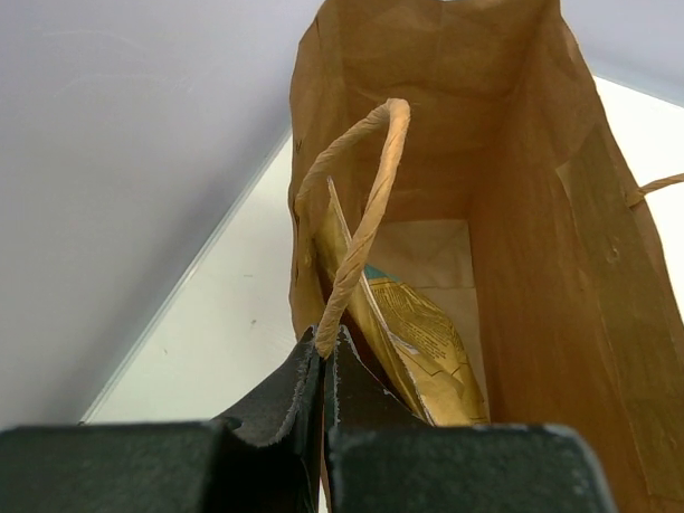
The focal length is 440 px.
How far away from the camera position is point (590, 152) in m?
0.190

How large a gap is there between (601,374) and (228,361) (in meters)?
0.313

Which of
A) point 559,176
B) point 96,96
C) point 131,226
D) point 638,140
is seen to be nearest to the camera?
point 559,176

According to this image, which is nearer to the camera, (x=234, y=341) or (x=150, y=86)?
(x=150, y=86)

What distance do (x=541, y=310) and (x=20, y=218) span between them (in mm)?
326

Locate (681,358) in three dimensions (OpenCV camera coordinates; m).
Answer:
(0.113, 0.034, 0.140)

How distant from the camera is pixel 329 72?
10.12 inches

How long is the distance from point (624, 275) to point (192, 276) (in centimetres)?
37.9

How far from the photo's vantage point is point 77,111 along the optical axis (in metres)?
0.282

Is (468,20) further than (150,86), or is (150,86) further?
(150,86)

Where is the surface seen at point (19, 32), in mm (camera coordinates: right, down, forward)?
(-169, -117, 231)

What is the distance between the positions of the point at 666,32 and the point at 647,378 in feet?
1.671

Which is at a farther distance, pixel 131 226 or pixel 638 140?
pixel 638 140

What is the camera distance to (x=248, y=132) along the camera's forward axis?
0.473 metres

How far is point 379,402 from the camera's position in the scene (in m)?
0.083

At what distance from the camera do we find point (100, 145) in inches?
12.24

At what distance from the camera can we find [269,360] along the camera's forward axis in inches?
15.92

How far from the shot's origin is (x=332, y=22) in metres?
0.239

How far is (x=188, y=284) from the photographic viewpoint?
43.7 cm

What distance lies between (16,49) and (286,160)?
285 mm

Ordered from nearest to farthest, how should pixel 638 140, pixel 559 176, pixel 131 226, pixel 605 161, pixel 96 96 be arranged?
1. pixel 605 161
2. pixel 559 176
3. pixel 96 96
4. pixel 131 226
5. pixel 638 140

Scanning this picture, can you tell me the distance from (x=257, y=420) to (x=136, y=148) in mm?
328

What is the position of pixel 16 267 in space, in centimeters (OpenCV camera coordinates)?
(-21.7, 0.7, 29.3)
